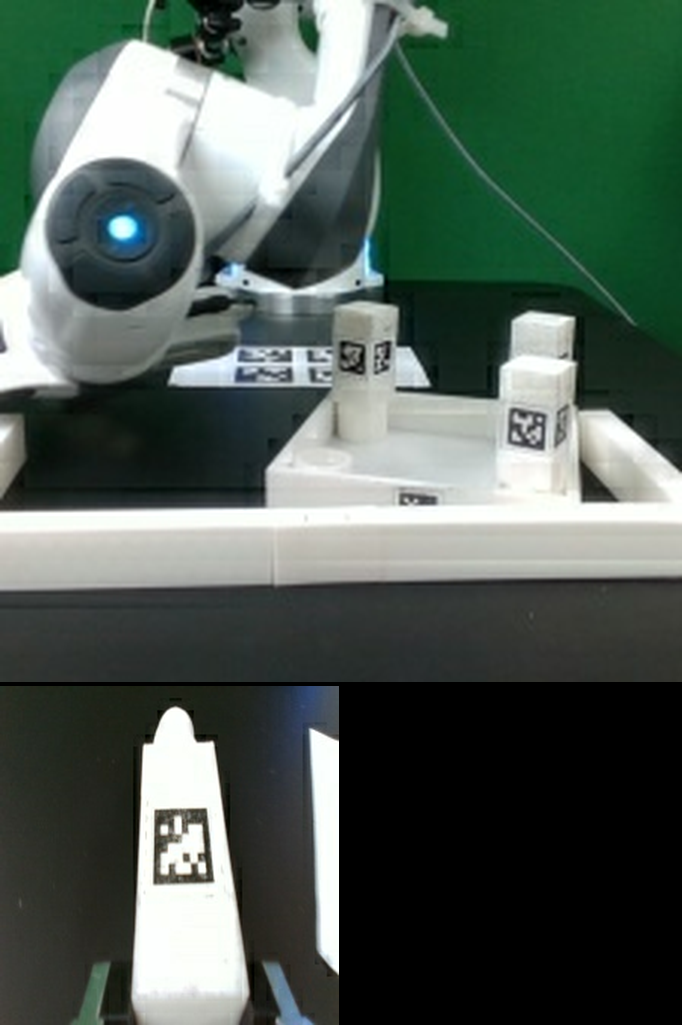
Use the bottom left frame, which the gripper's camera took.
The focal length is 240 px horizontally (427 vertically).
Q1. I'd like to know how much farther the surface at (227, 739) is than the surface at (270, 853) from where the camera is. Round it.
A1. 4 cm

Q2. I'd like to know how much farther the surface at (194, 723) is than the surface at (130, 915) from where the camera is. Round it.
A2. 7 cm

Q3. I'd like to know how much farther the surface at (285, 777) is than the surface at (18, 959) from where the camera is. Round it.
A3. 7 cm

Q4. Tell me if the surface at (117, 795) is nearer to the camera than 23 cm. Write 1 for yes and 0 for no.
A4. 1

